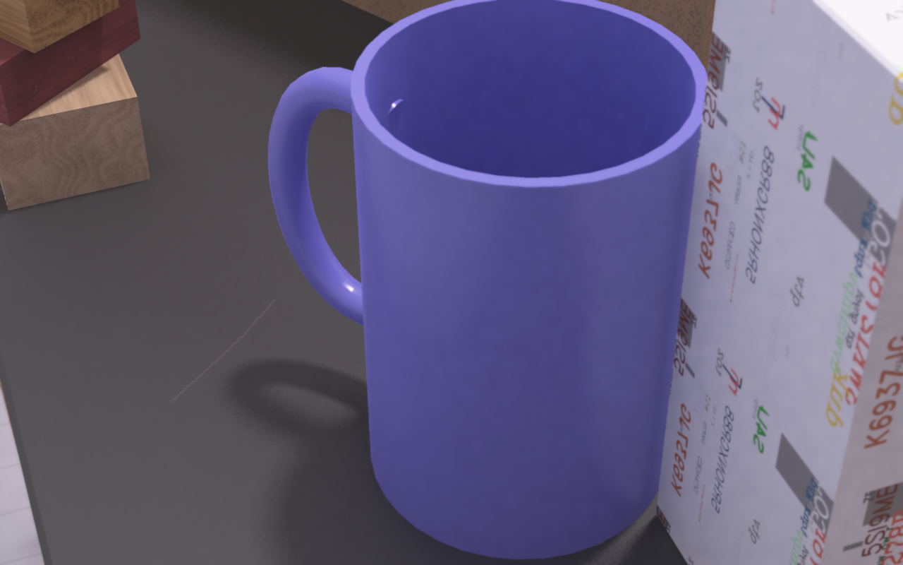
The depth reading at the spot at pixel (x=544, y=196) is 12.2 in.
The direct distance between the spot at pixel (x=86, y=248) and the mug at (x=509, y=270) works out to 7.8 in.
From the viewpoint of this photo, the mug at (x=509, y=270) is 12.7 in away.
